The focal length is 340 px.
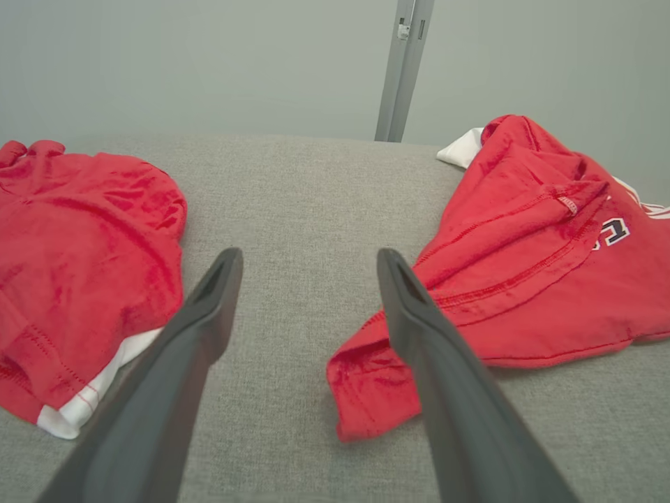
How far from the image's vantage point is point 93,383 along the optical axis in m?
0.16

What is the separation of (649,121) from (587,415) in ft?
3.16

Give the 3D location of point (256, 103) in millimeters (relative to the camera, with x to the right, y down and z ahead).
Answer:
(-175, -332, 742)

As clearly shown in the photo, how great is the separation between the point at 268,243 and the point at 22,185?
0.720 feet

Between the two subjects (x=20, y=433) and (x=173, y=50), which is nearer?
(x=20, y=433)

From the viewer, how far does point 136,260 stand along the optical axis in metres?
0.21

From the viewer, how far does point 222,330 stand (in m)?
0.08

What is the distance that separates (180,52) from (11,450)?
744 millimetres

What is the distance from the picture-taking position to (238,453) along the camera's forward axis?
0.17 metres

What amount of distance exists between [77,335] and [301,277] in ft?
0.46

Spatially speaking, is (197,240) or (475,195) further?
(475,195)

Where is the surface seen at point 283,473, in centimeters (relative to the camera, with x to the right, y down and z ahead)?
(-2.5, 10.8, 16.6)

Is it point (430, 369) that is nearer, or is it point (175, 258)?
point (430, 369)

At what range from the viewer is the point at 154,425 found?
0.193ft

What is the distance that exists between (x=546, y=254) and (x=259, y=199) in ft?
0.79

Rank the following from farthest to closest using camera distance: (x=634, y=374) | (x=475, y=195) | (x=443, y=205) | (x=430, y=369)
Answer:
1. (x=443, y=205)
2. (x=475, y=195)
3. (x=634, y=374)
4. (x=430, y=369)

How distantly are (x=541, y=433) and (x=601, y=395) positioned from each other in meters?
0.05

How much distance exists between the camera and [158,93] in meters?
0.71

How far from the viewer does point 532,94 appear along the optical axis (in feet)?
2.58

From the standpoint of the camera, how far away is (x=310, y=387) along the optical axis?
0.19 m

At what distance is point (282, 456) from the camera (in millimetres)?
171

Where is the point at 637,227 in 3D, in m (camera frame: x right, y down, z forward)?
(0.252, -0.020, 0.301)

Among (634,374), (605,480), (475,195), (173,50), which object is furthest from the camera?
(173,50)
